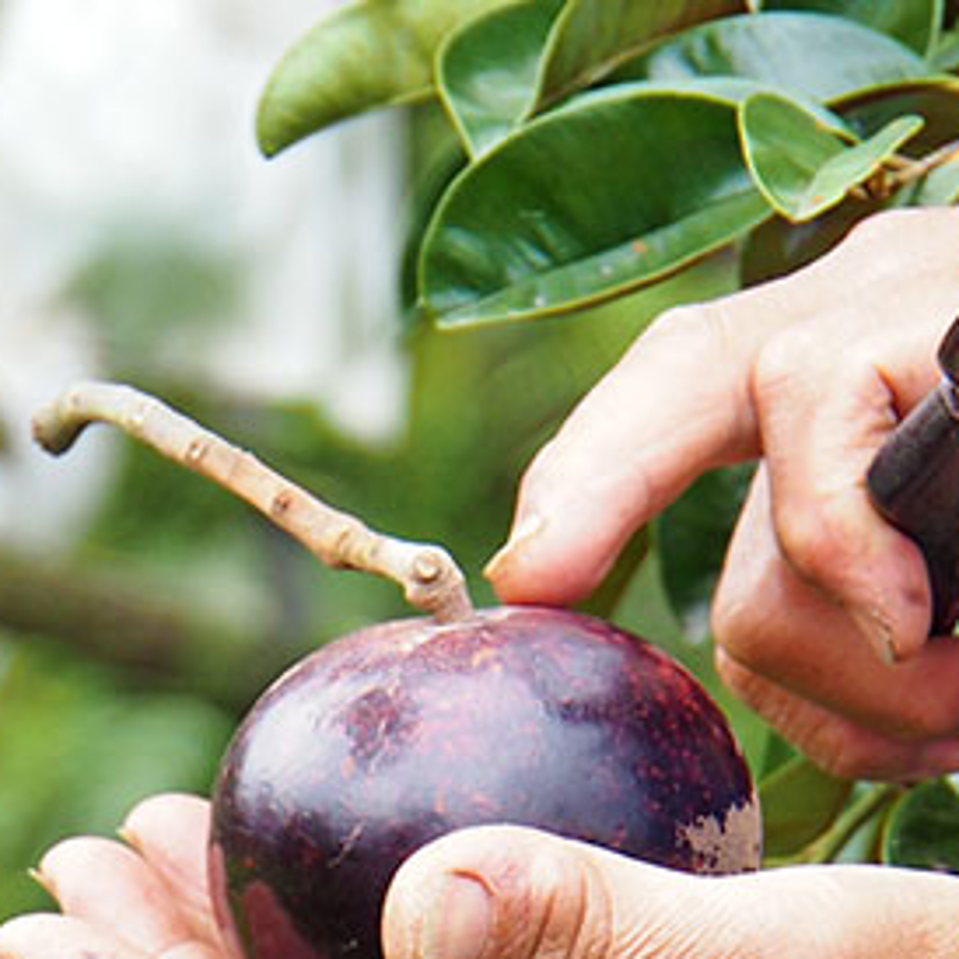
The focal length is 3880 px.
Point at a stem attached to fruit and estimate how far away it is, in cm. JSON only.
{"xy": [260, 491], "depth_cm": 66.1}
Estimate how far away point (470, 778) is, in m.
0.624
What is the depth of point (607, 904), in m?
0.583
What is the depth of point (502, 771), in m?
0.625
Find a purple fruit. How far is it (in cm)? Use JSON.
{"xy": [456, 771], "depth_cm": 62.4}
